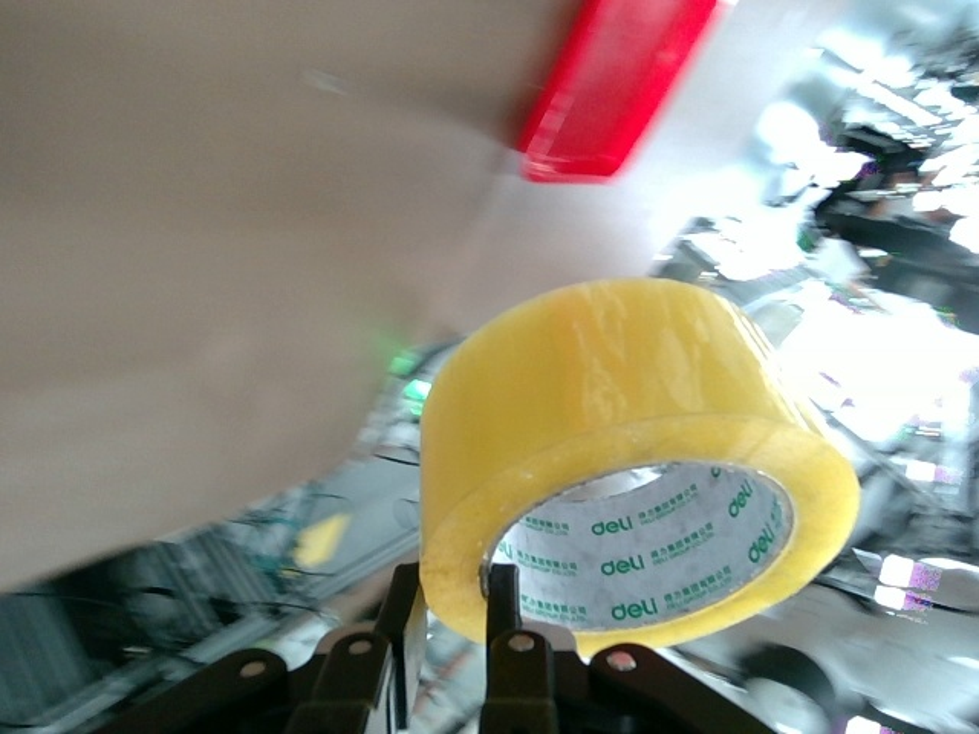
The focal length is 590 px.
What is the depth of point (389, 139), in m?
0.581
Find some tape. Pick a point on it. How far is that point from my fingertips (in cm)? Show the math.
Where the fingertips would meet: pixel (457, 597), depth ≈ 16.4 cm
Tape: pixel (627, 451), depth ≈ 11.6 cm
Ahead = object depth - fingertip depth = 11.6 - 16.4 = -4.8 cm
Right of the fingertips ≈ 3.7 cm
Down from the fingertips ≈ -4.7 cm
Straight-line distance = √(ahead² + right² + down²) = √((-4.8)² + 3.7² + (-4.7)²) = 7.7 cm
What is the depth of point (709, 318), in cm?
13.3
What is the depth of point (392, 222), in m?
0.669
